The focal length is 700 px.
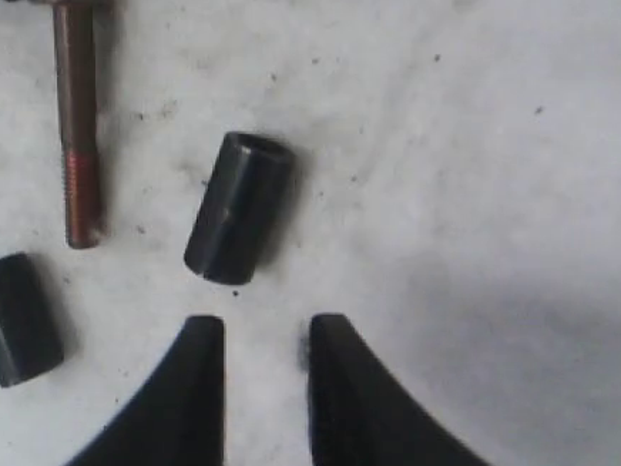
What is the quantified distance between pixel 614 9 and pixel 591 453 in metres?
0.09

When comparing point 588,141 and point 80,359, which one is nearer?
point 588,141

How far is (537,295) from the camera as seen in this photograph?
0.508ft

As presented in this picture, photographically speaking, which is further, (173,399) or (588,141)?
(588,141)

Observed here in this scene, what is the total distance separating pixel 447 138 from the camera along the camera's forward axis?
0.15m

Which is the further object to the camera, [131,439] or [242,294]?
[242,294]

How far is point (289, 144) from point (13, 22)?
8.6cm

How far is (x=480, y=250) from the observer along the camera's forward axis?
157mm

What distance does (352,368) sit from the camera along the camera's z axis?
98 mm

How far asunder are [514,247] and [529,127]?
2.6cm

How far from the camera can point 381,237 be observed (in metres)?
0.16

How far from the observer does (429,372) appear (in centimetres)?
16.6

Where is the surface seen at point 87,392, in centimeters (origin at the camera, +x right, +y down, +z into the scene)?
(-6.3, 4.5, 19.8)

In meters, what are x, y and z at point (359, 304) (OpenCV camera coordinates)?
(0.012, 0.017, 0.168)

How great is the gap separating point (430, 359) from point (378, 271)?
2.3 centimetres

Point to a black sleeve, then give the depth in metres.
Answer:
[238,207], 0.158 metres

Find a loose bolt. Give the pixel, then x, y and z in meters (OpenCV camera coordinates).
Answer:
(76, 104), at (-0.059, -0.032, 0.171)

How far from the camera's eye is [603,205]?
14.7 cm

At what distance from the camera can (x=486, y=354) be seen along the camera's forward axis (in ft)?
0.53
